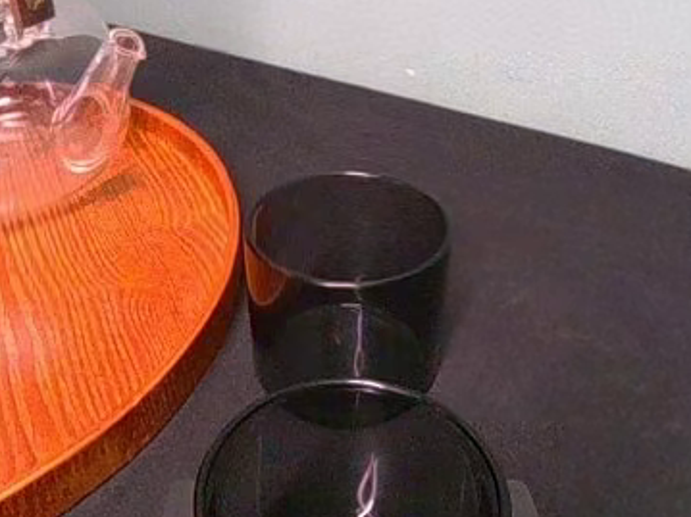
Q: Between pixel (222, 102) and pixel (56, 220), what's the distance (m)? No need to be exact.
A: Around 0.15m, point to point.
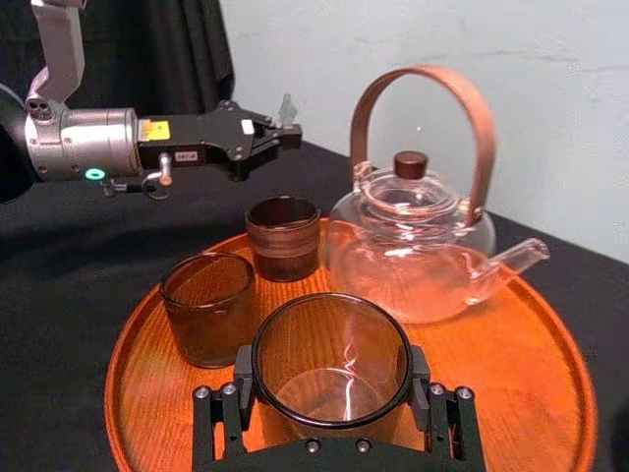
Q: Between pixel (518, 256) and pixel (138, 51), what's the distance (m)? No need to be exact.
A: Around 0.97m, point to point.
